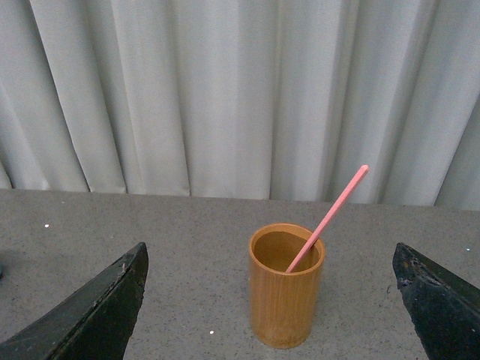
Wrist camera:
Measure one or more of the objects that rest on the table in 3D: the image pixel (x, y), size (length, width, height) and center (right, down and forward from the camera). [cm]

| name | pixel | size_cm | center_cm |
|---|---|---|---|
| brown cup | [283, 304] | [7.8, 7.8, 12.9] | [5.0, 13.0, 35.5] |

